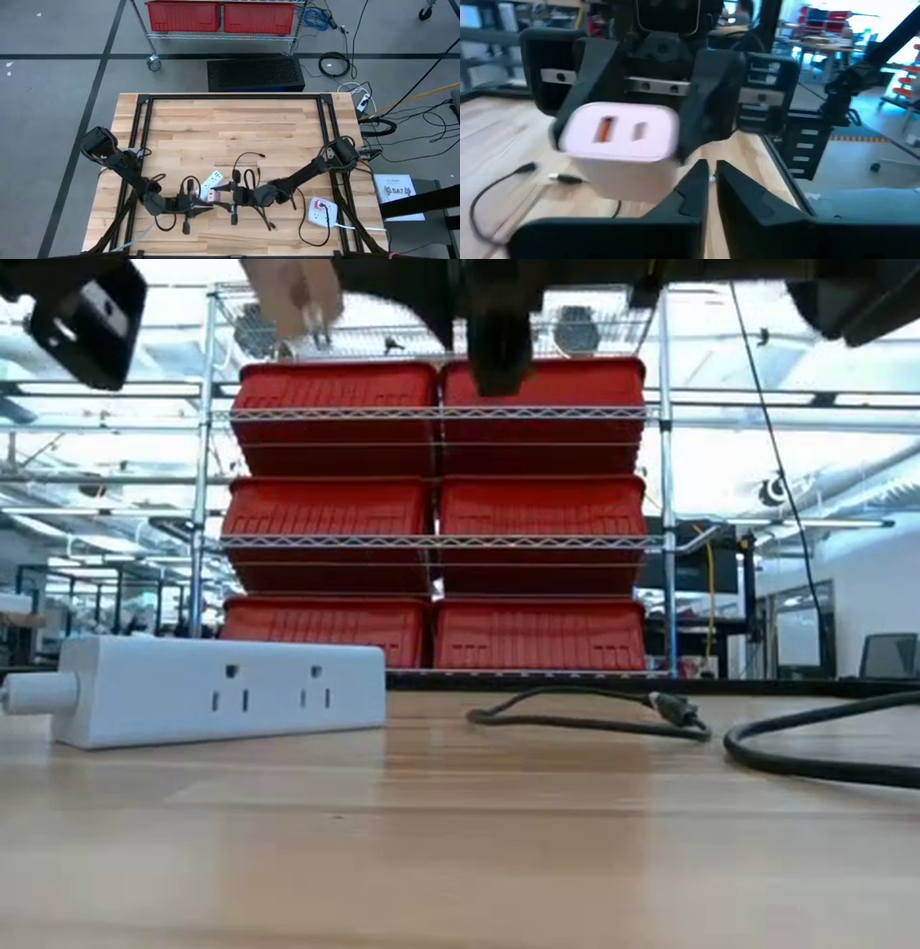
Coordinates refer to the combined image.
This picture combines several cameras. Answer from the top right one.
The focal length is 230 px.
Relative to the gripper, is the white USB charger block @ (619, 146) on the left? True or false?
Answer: True
